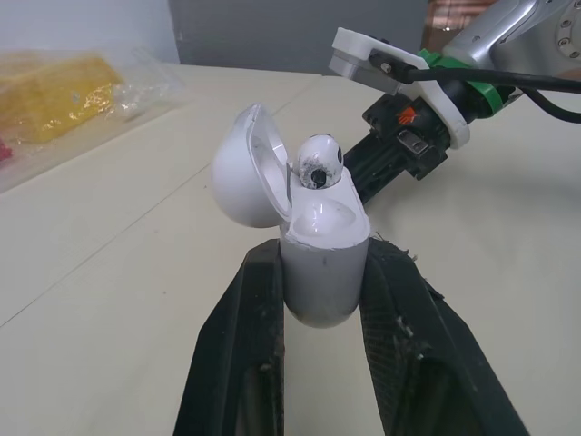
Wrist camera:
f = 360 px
[request] From the camera's point of view, is the surface at 327,224 or the surface at 422,141 farther away?
[reply] The surface at 422,141.
[request] Check: the surface at 15,193 nearer than 200 millimeters to camera? True or false?
[reply] False.
[request] Am I right that the surface at 18,339 is closer to the camera than the surface at 128,89, or not? True or false?
[reply] True.
[request] does the surface at 348,201 sit further than 40 millimeters away from the lens
True or false?
[reply] True.
[request] How far off is the surface at 310,219 from whoever took this picture?
[reply] 78 millimeters.
